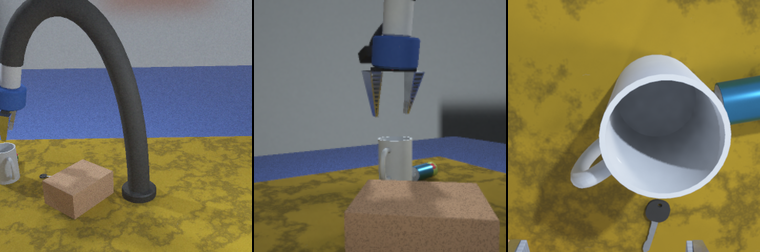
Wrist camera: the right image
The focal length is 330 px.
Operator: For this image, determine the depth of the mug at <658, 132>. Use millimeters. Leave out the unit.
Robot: 265
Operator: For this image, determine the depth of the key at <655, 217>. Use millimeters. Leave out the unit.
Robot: 290
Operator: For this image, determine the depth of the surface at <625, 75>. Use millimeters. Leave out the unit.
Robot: 206
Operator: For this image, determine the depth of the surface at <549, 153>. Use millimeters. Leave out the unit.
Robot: 276
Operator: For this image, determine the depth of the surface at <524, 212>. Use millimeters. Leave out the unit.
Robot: 294
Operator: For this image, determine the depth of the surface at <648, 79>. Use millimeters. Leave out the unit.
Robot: 159
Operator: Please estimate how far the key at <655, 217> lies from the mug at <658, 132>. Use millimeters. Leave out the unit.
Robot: 79
